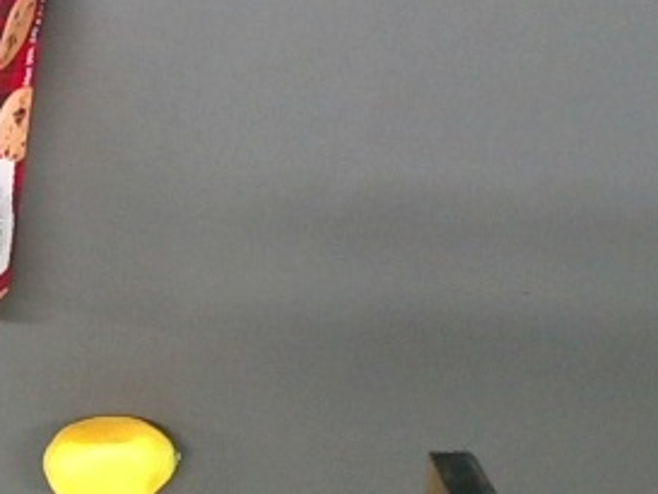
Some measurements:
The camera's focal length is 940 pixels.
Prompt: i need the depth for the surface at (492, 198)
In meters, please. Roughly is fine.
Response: Around 0.59 meters.

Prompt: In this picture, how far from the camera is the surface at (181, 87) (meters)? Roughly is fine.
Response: Close to 0.55 meters.

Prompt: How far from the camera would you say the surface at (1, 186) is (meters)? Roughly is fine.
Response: The depth is 0.52 meters.

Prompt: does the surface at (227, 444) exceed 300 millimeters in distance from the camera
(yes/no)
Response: Yes.

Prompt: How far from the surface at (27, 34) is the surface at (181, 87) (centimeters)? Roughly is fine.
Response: That's roughly 10 centimeters.

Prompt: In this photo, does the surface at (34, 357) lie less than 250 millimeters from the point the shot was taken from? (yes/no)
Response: No.

